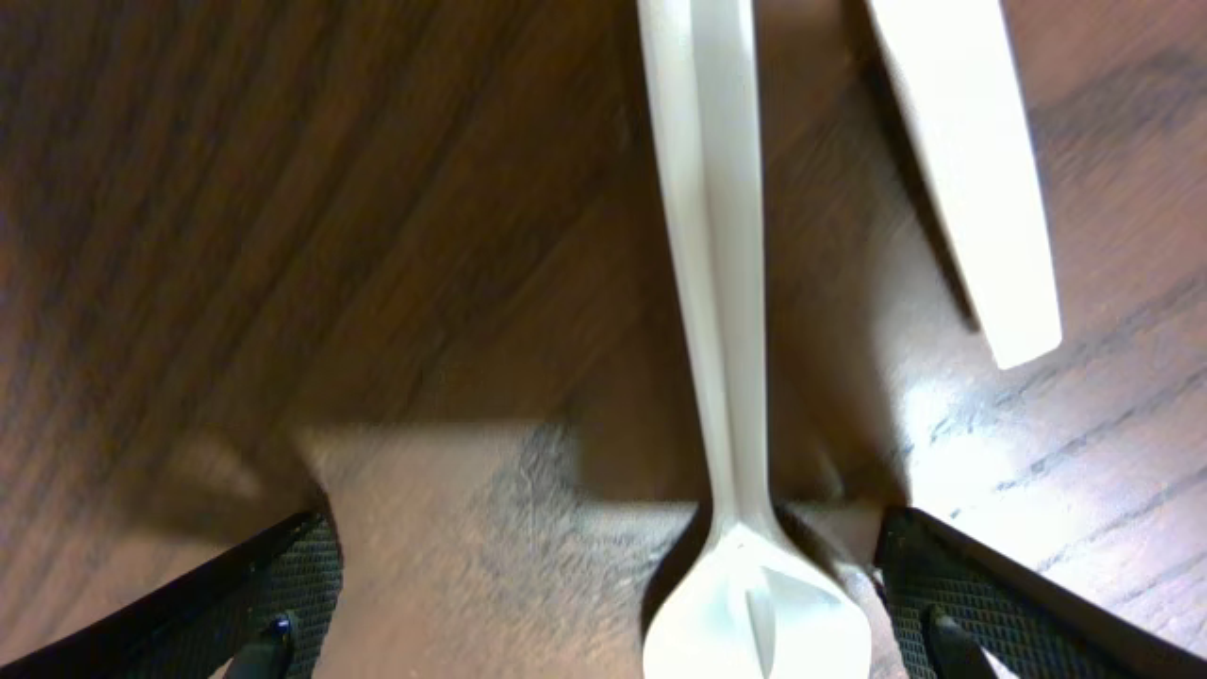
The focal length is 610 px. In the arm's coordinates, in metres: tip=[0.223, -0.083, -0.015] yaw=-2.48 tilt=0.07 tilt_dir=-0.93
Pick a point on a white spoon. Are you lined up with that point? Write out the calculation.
White spoon: at (757, 619)
Where the gripper would land: (596, 549)
Offset right in the image ≈ 0.026 m
Offset up in the image ≈ -0.012 m
Image right, in the arm's axes = (cos(yaw), sin(yaw)) = (cos(-2.48), sin(-2.48)) = (-0.789, -0.614)
Image up, in the arm's axes = (-sin(yaw), cos(yaw)) = (0.614, -0.789)
Move = offset right * image right + offset up * image up = 0.026 * (-0.789, -0.614) + (-0.012) * (0.614, -0.789) = (-0.028, -0.006) m
Target = tip + move = (0.223, -0.083) + (-0.028, -0.006) = (0.195, -0.089) m
Distance to move = sqrt((-0.028)^2 + (-0.006)^2) = 0.029 m
Lined up (within 0.02 m)? 0.029 >= 0.02, so no
